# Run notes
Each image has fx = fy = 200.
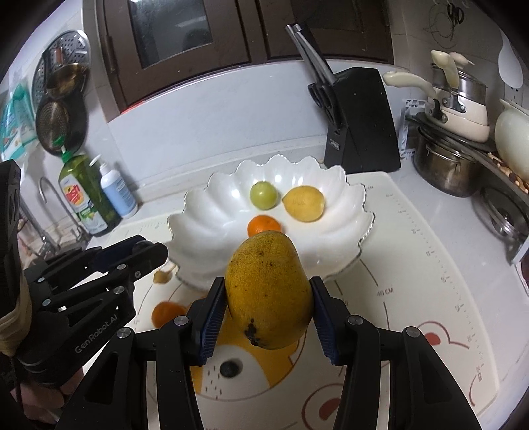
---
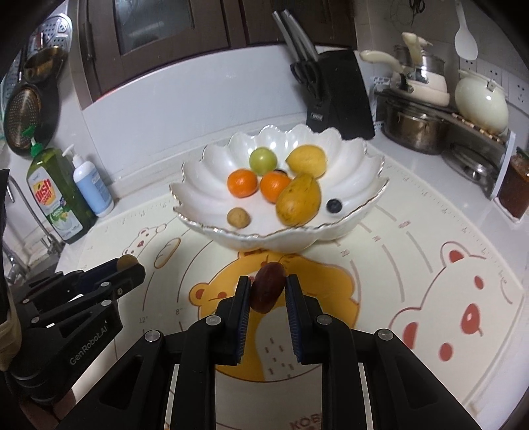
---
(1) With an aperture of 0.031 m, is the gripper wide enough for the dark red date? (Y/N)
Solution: Y
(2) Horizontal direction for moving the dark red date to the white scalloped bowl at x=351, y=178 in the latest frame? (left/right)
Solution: right
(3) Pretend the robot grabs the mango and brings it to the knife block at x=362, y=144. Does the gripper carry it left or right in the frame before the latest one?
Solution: right
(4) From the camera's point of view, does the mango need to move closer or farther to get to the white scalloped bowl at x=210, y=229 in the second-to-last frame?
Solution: farther
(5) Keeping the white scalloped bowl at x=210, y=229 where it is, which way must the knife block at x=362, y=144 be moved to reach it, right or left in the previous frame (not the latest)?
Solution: left
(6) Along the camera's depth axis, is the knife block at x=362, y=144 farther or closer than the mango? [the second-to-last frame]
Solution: farther
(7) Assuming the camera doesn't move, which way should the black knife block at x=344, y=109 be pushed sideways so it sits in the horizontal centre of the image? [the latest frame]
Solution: left
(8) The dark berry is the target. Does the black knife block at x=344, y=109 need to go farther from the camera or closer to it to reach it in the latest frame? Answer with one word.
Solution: closer
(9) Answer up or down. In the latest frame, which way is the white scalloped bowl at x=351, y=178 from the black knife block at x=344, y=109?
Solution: down
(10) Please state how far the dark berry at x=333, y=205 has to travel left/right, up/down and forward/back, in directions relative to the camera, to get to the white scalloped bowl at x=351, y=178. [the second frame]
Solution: right by 0.042 m / up by 0.045 m / forward by 0.030 m
